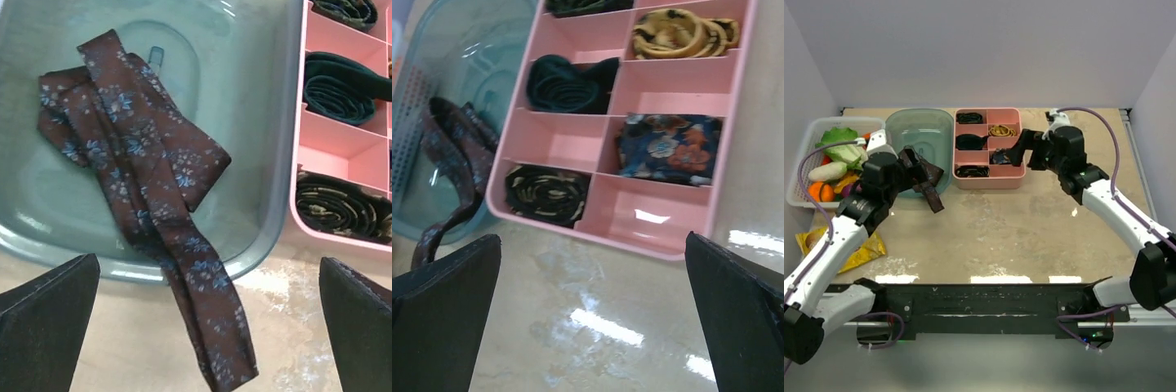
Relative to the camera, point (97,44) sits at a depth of 0.302m.
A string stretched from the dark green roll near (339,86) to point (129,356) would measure 0.322m.
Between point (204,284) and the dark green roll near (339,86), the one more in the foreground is point (204,284).
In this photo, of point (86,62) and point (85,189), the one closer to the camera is point (86,62).
